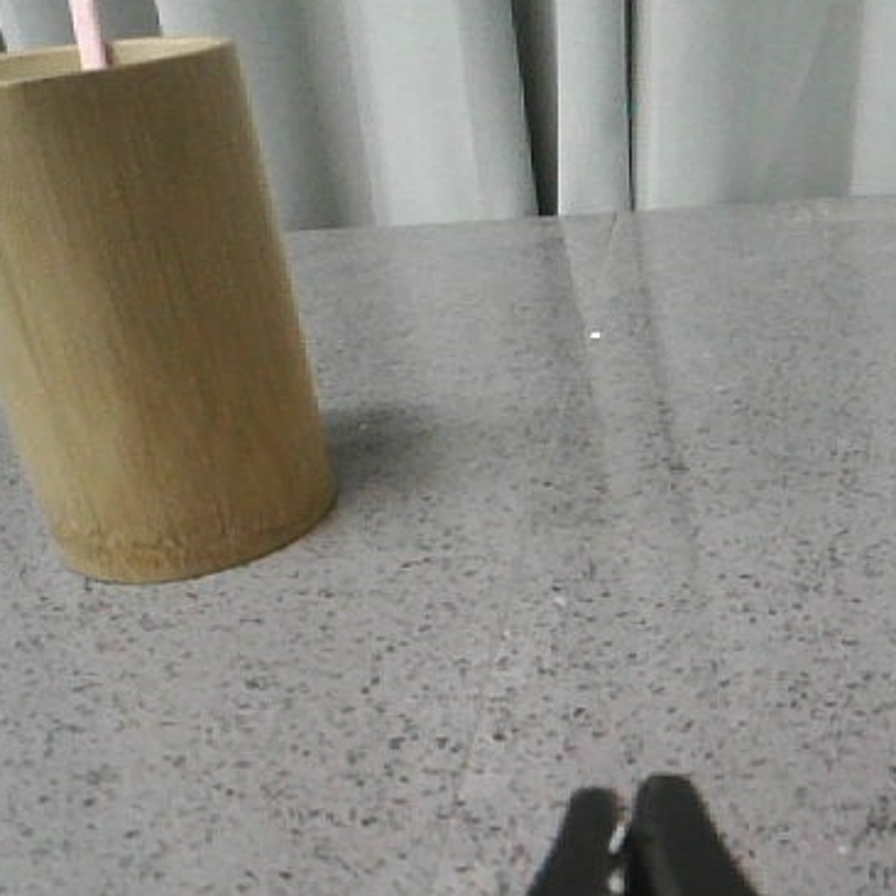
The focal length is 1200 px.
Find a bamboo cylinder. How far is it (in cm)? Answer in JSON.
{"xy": [101, 206], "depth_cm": 27.9}
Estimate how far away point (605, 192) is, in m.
0.651
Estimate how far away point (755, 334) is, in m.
0.468
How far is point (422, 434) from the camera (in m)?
0.405
